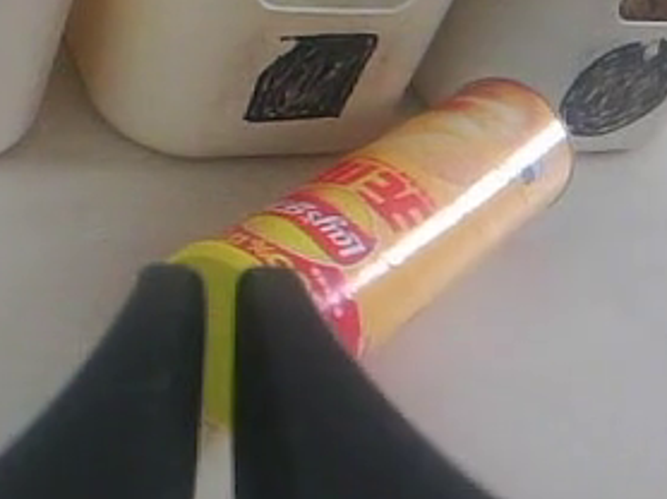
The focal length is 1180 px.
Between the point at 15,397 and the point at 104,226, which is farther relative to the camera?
the point at 104,226

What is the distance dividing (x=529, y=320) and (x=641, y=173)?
157 mm

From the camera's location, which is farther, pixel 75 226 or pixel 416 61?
pixel 416 61

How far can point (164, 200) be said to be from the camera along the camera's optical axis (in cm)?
52.1

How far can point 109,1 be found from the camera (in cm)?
50.3

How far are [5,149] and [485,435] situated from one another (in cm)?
23.4

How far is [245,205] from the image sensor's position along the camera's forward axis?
53.5 cm

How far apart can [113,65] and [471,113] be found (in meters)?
0.161

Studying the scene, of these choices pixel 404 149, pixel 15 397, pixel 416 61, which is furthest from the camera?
pixel 416 61

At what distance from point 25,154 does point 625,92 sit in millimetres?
296

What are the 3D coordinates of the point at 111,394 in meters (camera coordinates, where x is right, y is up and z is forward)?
(-0.017, -0.011, 0.089)

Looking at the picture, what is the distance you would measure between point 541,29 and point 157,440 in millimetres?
497

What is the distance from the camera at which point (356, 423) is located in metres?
0.085

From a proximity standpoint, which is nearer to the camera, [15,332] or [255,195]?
[15,332]

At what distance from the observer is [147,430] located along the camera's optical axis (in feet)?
0.275

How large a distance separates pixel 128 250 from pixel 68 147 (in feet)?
0.223

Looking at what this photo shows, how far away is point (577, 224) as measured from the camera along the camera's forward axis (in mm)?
597

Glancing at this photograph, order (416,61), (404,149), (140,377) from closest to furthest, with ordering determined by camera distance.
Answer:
1. (140,377)
2. (404,149)
3. (416,61)

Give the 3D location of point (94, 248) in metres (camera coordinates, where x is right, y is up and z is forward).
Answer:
(-0.098, 0.000, 0.486)

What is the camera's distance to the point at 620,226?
23.86 inches

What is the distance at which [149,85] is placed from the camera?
1.691 feet

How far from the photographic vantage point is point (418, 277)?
0.465 meters

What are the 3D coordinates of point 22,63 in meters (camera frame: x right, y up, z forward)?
(-0.127, 0.075, 0.471)
